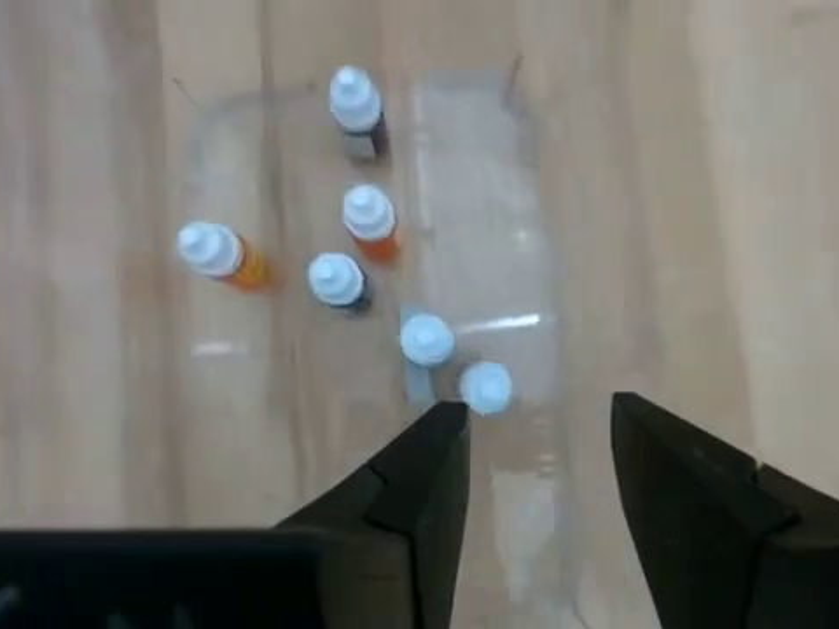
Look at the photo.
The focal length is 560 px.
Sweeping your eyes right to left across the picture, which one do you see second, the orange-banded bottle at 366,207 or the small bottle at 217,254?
the small bottle
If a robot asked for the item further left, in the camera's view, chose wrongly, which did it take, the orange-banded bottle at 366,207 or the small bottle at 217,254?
the orange-banded bottle
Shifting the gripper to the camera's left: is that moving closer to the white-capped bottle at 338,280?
yes
